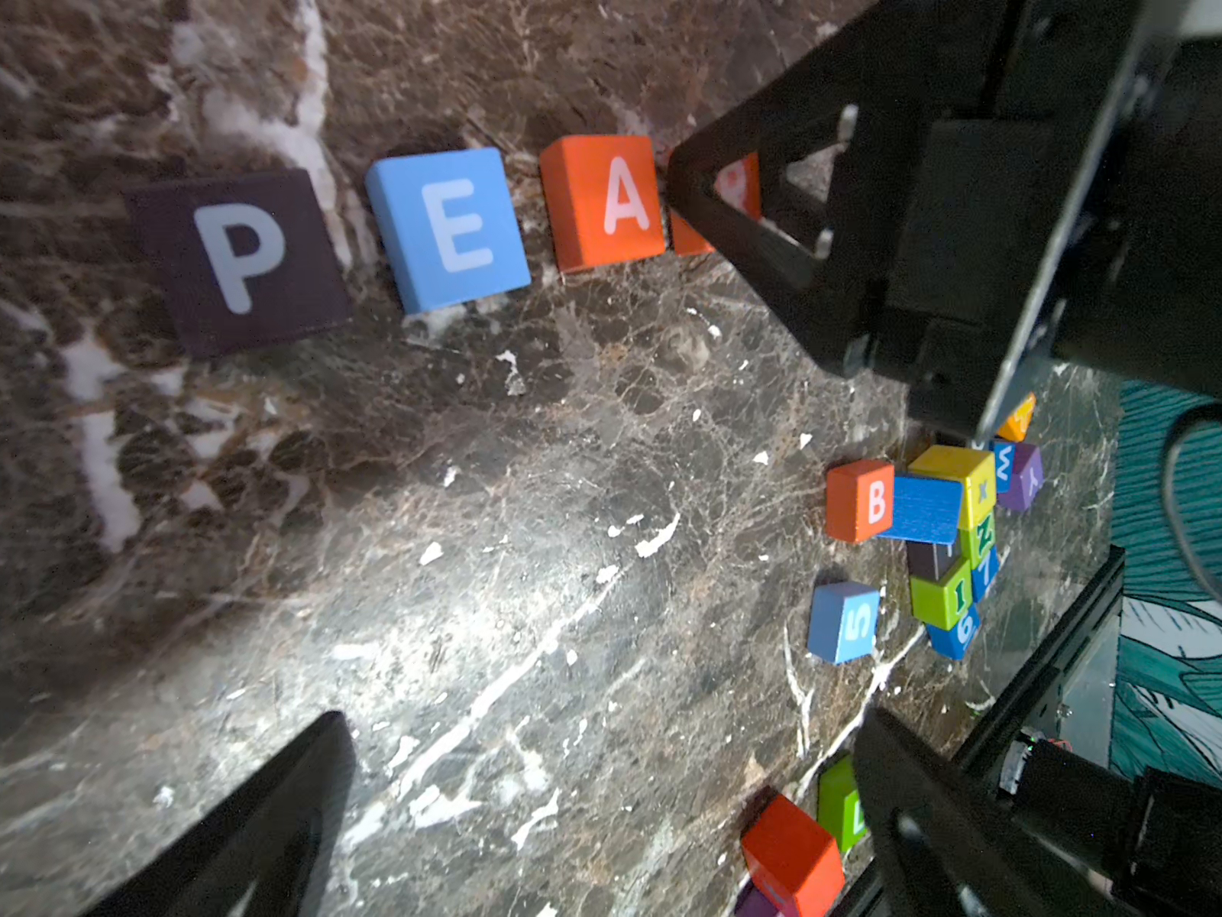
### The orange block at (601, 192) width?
1.3 in

